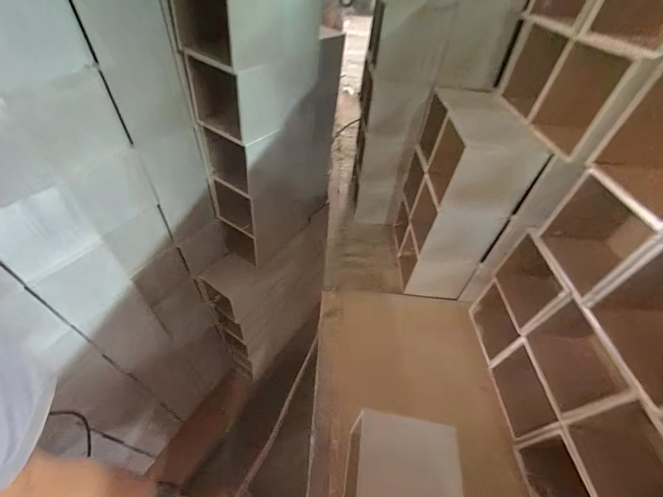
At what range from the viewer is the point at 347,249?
693 mm

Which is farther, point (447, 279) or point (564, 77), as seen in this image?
point (447, 279)

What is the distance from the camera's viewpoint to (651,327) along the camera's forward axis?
34.8 centimetres

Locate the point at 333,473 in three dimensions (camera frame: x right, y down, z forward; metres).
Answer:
(0.002, 0.303, 0.405)

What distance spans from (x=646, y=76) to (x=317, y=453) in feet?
1.86

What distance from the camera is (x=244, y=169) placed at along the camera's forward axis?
570mm

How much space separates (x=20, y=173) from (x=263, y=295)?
0.55 m

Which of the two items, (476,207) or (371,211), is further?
(371,211)

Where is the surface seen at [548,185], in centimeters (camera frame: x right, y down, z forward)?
(29.4, -8.6, 40.9)

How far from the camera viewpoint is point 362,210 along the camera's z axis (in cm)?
77.4

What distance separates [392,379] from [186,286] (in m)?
0.51

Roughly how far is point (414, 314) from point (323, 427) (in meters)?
0.26

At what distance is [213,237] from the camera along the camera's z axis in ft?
2.29

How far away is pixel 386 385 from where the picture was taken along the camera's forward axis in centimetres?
54.9

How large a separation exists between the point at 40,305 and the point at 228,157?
0.37 meters

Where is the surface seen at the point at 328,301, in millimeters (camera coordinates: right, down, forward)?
(-5, 105, 591)

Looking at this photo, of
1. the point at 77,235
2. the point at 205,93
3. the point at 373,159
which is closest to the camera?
the point at 77,235

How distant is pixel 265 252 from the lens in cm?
78.2

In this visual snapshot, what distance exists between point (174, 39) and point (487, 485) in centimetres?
80.2

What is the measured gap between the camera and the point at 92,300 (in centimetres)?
51.5

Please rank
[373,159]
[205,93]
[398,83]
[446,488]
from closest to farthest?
[446,488]
[205,93]
[398,83]
[373,159]

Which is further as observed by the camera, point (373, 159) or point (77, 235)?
point (373, 159)

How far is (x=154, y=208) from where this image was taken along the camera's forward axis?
0.55 m
